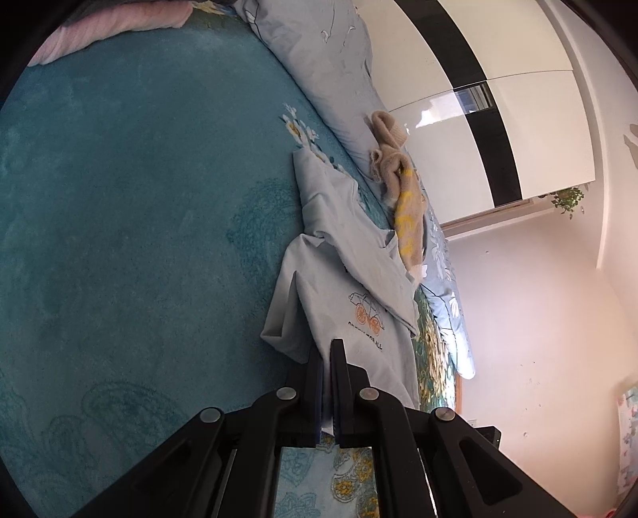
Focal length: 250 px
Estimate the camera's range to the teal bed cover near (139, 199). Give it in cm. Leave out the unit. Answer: 11.7
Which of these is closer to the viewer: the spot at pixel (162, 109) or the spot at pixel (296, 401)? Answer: spot at pixel (296, 401)
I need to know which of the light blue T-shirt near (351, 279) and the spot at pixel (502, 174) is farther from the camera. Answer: spot at pixel (502, 174)
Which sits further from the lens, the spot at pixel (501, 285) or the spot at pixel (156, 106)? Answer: spot at pixel (501, 285)
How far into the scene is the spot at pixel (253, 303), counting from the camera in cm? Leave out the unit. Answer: 17.8
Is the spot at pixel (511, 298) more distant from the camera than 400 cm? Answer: no
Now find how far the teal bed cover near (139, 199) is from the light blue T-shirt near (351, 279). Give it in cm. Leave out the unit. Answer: 25.2
